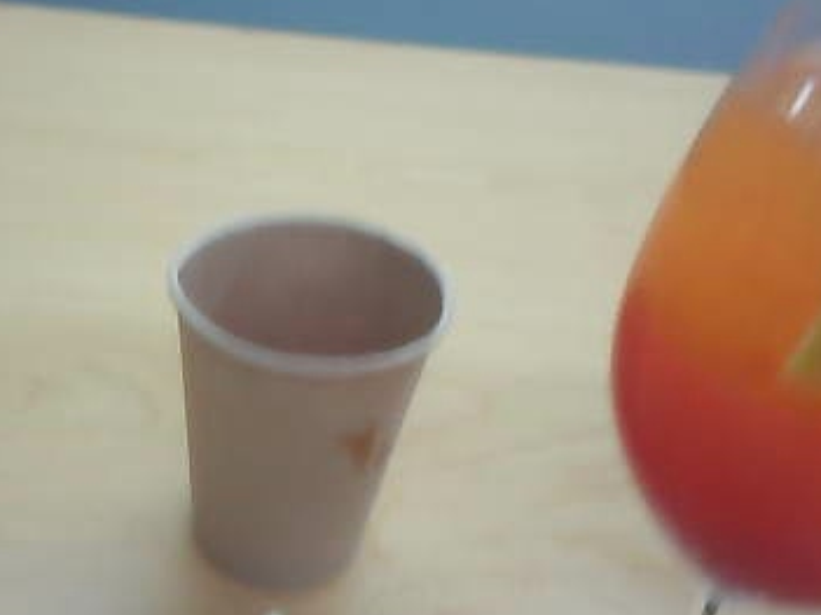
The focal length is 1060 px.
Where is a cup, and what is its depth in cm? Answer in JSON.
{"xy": [314, 319], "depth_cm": 32.0}
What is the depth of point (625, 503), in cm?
36.2
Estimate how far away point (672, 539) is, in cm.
19.5
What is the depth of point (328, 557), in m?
0.306
